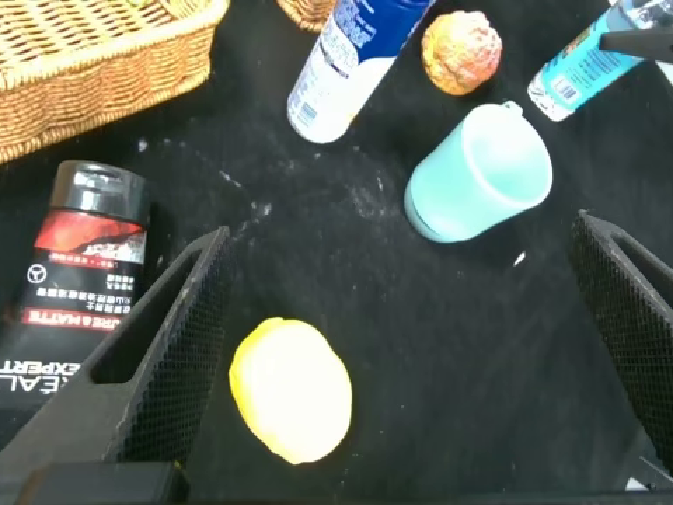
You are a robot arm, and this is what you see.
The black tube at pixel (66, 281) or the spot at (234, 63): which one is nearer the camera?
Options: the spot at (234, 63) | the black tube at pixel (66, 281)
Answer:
the black tube at pixel (66, 281)
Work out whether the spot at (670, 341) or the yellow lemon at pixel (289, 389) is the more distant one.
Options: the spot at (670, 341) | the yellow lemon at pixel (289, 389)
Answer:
the yellow lemon at pixel (289, 389)
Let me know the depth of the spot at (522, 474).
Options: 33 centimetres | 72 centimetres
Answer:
33 centimetres
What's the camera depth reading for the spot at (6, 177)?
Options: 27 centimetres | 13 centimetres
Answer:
27 centimetres
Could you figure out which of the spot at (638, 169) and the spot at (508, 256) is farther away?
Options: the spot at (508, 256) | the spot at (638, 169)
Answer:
the spot at (638, 169)
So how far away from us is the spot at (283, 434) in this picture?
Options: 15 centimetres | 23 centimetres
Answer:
23 centimetres
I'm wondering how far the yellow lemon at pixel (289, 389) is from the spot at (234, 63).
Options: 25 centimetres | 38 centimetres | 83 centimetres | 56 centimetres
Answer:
25 centimetres
